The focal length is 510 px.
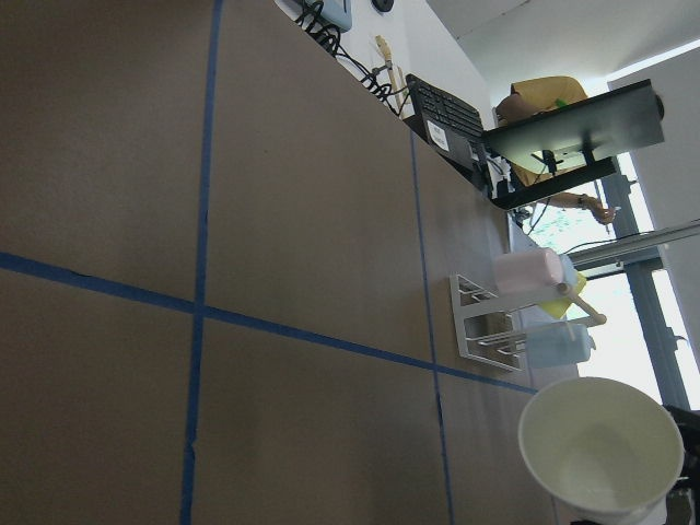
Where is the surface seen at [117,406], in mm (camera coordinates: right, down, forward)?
(-155, 94, 338)

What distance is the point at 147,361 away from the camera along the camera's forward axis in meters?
0.36

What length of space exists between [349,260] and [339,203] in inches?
2.82

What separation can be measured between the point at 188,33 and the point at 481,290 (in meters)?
0.62

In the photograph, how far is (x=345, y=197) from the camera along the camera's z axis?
2.070ft

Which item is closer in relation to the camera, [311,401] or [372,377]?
[311,401]

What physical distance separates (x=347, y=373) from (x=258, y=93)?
31.4cm

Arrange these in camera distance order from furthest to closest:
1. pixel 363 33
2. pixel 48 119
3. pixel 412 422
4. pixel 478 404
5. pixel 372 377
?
pixel 363 33
pixel 478 404
pixel 412 422
pixel 372 377
pixel 48 119

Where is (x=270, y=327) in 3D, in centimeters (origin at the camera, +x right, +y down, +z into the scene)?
(-7.4, 5.7, 47.1)

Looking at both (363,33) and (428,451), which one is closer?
(428,451)

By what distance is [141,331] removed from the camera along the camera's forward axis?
36.5cm

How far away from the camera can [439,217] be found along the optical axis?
855 mm

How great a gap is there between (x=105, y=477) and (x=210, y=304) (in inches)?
5.84

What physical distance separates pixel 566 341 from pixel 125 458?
0.64 m

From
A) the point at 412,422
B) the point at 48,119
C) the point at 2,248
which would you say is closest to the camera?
the point at 2,248

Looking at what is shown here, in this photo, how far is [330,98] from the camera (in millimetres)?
663

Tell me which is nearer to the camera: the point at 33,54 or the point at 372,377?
the point at 33,54

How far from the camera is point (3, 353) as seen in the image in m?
0.29

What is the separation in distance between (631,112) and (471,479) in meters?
0.79

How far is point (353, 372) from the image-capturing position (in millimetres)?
555

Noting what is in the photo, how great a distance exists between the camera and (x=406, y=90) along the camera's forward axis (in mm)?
1147

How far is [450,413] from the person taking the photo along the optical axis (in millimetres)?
709

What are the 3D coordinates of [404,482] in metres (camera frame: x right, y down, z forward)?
(0.061, 0.247, 0.578)
